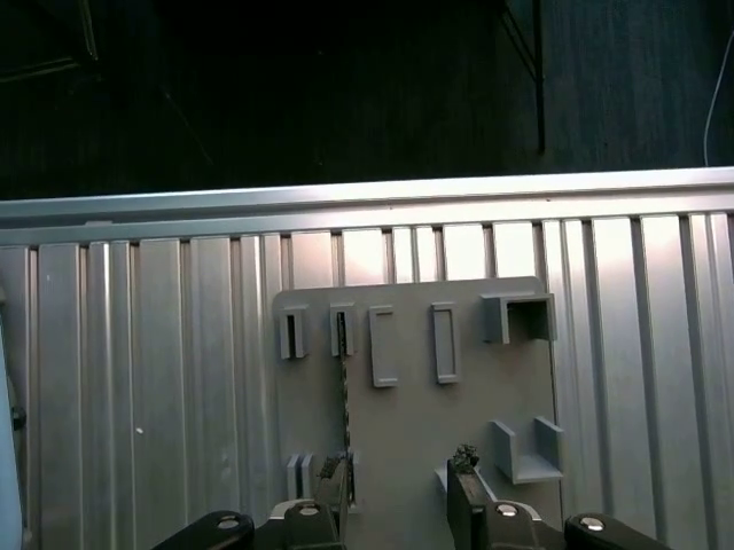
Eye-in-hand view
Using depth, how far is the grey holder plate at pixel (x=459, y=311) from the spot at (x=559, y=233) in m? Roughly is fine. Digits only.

0.10

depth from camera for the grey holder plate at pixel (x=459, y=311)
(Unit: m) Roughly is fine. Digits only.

0.35

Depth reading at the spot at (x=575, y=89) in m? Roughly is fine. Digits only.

1.25

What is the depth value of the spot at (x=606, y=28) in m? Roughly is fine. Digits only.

1.27

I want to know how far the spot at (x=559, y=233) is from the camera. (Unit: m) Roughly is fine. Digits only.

0.36

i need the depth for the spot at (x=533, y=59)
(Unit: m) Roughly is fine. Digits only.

1.15

